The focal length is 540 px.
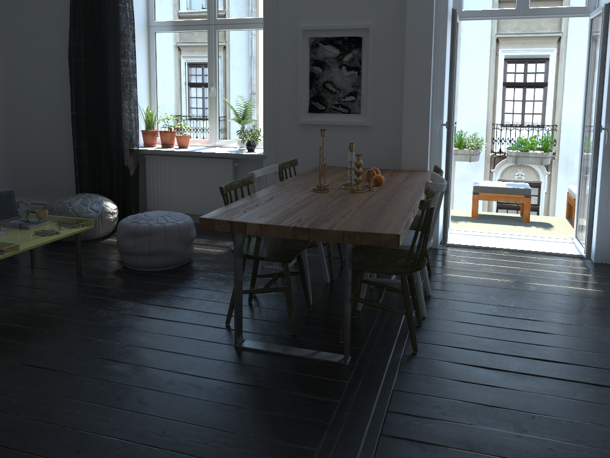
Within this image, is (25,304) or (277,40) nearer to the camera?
(25,304)

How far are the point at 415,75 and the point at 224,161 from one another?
206 cm

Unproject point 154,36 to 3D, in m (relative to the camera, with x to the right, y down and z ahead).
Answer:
(-1.66, -2.11, 5.74)

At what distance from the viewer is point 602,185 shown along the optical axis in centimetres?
431

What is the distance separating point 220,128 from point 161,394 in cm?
372

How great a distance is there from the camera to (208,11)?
5.48m

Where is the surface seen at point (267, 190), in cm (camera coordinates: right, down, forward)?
(-24, -25, 352)

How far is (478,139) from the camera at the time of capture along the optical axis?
6139 mm

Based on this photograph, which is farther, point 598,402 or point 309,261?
point 309,261

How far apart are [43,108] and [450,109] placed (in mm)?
4321

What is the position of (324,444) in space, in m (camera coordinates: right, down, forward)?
(0.08, 0.82, 2.20)

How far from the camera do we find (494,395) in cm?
254

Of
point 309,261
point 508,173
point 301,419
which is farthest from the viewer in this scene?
point 508,173

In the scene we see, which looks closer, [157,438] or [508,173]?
[157,438]

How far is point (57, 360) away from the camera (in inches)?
111

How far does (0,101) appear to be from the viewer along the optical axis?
5.88 metres

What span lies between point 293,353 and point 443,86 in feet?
9.01

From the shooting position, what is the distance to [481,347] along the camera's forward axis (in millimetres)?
3000

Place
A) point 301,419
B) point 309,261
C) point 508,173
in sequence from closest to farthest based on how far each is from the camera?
point 301,419
point 309,261
point 508,173

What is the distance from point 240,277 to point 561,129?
430 inches

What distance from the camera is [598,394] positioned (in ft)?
8.41

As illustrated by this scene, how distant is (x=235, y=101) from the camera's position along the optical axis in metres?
5.64

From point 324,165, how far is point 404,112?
1221mm
